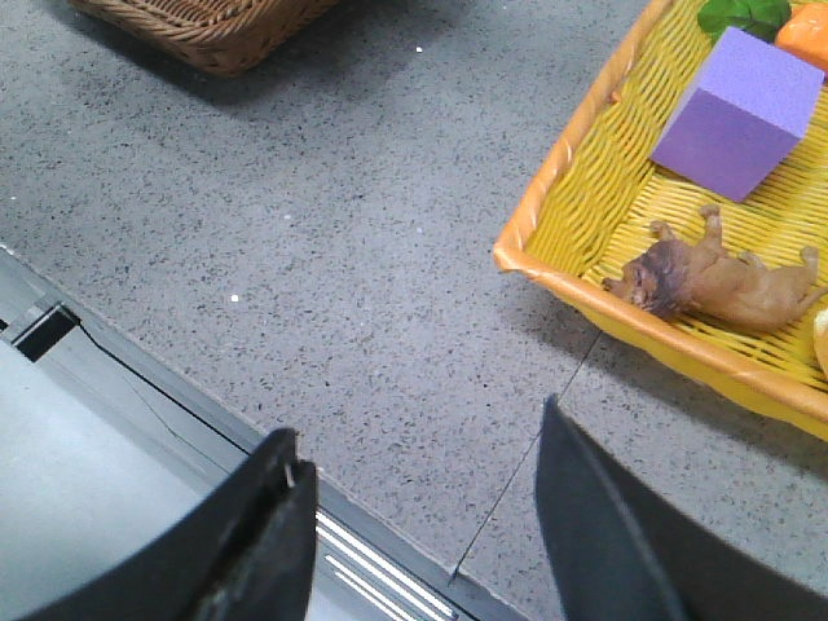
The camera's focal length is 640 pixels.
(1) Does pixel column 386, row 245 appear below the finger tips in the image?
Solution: No.
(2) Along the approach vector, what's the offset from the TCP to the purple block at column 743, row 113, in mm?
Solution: 250 mm.
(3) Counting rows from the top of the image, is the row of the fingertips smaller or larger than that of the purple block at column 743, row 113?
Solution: Larger.
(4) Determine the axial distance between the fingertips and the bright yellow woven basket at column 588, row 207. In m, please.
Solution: 0.238 m.
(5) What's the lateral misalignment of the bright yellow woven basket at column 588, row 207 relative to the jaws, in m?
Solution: 0.090 m to the right.
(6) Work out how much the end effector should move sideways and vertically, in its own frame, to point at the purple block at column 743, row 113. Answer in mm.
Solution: 169 mm to the right, 42 mm up.
